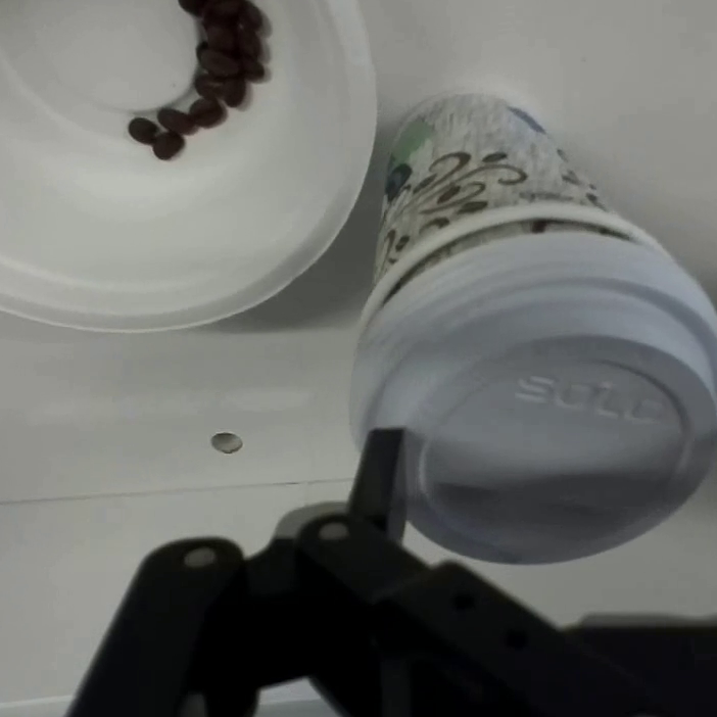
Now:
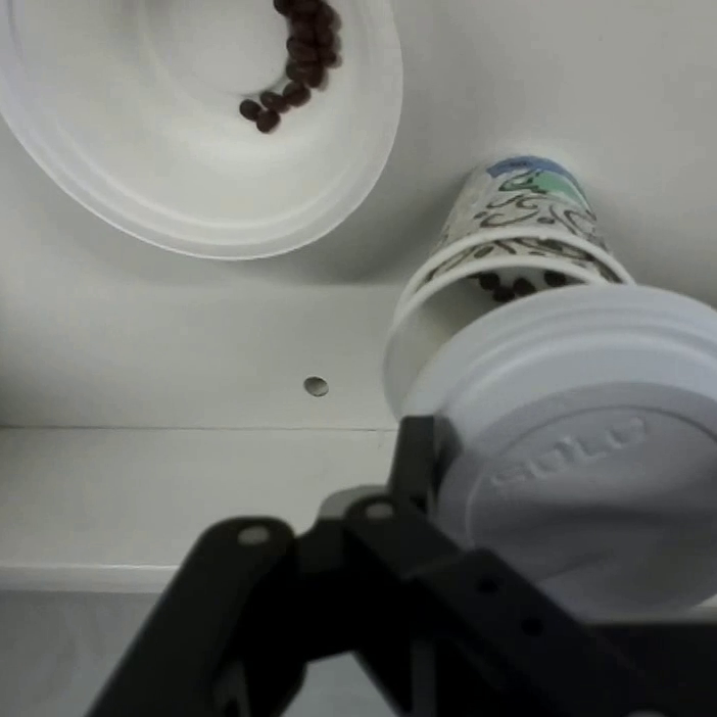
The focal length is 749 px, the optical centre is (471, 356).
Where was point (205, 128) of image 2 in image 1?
[79, 155]
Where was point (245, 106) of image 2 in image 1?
[136, 126]
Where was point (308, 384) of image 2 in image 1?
[217, 440]
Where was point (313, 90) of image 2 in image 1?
[230, 109]
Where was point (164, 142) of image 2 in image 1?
[27, 176]
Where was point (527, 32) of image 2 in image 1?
[499, 47]
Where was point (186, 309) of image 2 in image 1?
[55, 367]
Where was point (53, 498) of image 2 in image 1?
out of view
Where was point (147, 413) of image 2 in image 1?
[4, 485]
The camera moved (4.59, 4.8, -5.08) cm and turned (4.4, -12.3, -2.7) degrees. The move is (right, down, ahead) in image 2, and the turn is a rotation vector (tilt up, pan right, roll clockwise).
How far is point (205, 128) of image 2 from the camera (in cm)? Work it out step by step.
Match in image 1: (79, 155)
Lens distortion: small
Corrected for the turn = (79, 155) rotated by (-4.4, 12.3, 2.7) degrees = (278, 216)
Disparity in y = 216 - 128 = 88 px
Pixels from centre = 216 - 356 = -140 px
Depth = (focal length * move down - pixels from centre * move ahead) / disparity = (749 * 4.8 - (-140) * (-5.08)) / 88 = (3595.2 - 711.2) / 88 = 2884 / 88 = 32.8 cm
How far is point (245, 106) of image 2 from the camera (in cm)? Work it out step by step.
Match in image 1: (136, 126)
Lens distortion: small
Corrected for the turn = (136, 126) rotated by (-4.4, 12.3, 2.7) degrees = (328, 190)
Disparity in y = 190 - 106 = 84 px
Pixels from centre = 190 - 356 = -166 px
Depth = (focal length * move down - pixels from centre * move ahead) / disparity = (749 * 4.8 - (-166) * (-5.08)) / 84 = (3595.2 - 843.28) / 84 = 2751.92 / 84 = 32.8 cm
